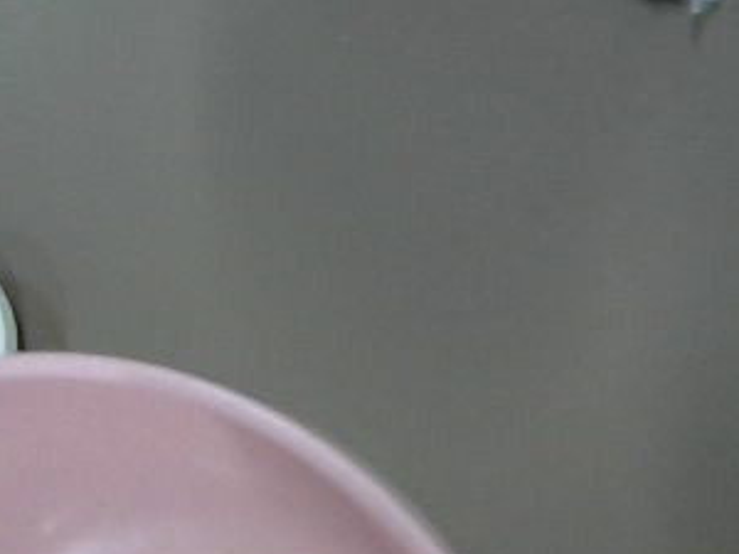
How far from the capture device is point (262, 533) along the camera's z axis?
0.20 meters

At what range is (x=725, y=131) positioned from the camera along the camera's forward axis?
324 millimetres

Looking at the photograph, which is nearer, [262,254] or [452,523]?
[452,523]

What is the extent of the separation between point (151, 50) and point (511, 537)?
216mm

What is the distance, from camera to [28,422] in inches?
7.67

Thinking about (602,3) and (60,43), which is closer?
(602,3)

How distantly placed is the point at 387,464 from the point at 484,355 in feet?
0.16

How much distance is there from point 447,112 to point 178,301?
0.12 metres

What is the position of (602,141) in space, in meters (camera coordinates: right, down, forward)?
(0.071, -0.041, 0.341)

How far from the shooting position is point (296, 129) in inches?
15.41

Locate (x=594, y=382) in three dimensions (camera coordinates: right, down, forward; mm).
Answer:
(68, 32, 341)

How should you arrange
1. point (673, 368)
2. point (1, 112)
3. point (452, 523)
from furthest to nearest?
point (1, 112) → point (452, 523) → point (673, 368)

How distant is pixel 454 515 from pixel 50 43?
0.24 metres

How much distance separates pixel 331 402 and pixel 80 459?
0.19m

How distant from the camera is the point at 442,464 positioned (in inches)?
14.31

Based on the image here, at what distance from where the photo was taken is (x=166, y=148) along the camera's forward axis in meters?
0.42

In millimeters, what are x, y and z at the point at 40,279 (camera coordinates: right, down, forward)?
(-124, 1, 442)

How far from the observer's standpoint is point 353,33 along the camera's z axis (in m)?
0.38

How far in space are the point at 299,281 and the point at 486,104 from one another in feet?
0.29

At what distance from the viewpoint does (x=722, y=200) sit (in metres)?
0.32

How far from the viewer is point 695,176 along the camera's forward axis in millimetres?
328

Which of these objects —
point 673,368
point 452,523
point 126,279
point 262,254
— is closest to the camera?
point 673,368
